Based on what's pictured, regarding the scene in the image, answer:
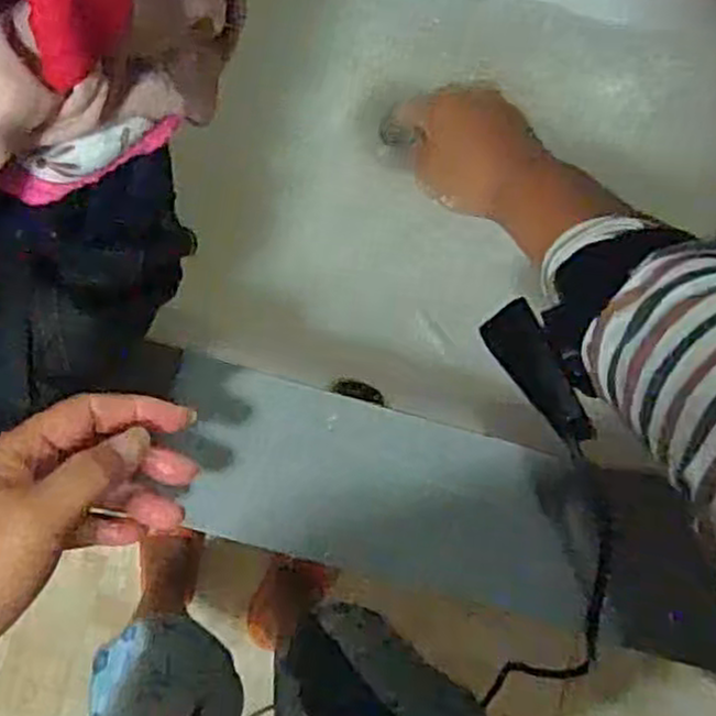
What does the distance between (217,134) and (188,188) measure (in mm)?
44

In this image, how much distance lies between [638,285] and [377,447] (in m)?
0.156

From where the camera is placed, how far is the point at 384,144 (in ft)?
1.803

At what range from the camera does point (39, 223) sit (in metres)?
0.321

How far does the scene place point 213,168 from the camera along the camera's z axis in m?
0.519

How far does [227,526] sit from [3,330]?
0.514 ft

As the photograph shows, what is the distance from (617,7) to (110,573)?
3.520 ft

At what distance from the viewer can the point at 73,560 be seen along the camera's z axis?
1.241 metres

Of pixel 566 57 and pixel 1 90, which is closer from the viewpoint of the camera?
pixel 1 90

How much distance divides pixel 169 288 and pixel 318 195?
188 millimetres

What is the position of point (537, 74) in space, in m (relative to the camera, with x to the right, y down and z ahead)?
(0.123, -0.200, 0.555)

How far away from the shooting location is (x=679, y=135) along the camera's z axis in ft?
1.759

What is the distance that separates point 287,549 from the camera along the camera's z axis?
1.401 feet

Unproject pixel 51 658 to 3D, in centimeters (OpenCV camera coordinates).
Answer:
(-46.2, 43.6, 124.1)

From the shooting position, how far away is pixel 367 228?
0.546 meters

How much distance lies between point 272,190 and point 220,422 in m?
0.186

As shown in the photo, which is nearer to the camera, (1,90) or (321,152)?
(1,90)

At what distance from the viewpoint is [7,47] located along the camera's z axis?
0.858 feet

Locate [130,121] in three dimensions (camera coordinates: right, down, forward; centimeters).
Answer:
(-9.7, -10.0, 32.3)

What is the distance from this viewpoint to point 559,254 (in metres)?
0.406
